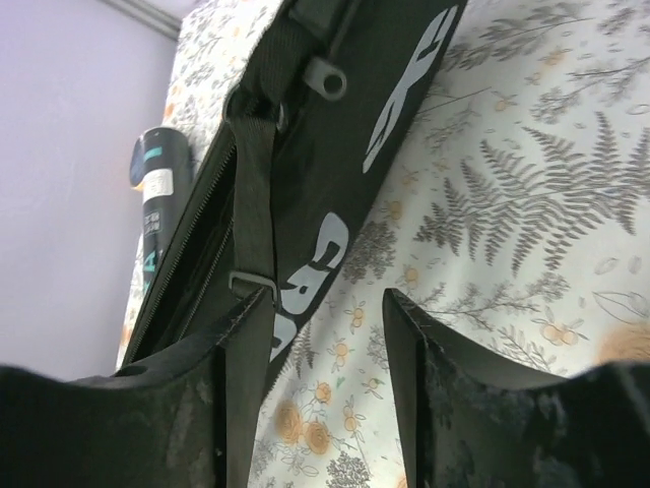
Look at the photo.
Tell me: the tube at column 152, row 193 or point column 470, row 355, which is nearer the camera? point column 470, row 355
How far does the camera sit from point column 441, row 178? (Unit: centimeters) about 30.8cm
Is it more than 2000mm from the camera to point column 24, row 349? nope
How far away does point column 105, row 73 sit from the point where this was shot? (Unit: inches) about 28.0in
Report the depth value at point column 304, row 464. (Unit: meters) about 0.359m
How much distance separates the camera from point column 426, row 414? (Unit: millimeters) about 83mm
